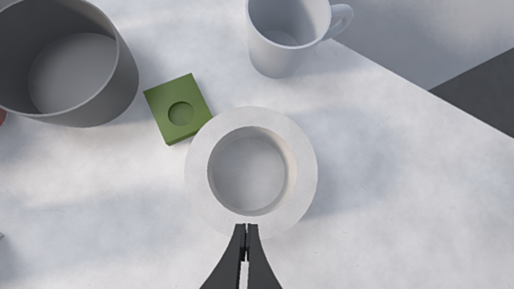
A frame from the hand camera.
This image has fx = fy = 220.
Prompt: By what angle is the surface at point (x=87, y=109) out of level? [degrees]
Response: 89

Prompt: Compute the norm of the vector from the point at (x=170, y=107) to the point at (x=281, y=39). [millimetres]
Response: 149

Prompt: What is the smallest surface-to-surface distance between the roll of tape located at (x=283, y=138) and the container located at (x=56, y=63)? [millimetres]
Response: 84

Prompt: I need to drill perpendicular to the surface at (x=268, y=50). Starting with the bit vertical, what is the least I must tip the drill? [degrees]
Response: 86

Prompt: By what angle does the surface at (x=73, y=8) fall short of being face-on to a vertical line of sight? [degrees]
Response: 88

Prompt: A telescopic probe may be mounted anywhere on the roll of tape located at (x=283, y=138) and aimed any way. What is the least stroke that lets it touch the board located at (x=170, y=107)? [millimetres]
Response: 6

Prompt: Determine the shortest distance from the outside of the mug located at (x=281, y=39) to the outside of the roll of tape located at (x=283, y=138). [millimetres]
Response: 49

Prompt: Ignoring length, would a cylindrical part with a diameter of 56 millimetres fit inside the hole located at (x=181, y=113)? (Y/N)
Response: N.

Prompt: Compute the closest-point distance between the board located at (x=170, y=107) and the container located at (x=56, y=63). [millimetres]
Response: 9

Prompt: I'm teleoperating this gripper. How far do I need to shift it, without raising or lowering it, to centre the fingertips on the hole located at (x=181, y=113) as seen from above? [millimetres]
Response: 117

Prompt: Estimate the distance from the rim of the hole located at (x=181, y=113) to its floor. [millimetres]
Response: 6

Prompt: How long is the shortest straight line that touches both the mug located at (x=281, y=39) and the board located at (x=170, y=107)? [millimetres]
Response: 65

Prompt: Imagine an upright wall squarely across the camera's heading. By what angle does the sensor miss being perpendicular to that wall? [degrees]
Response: 12

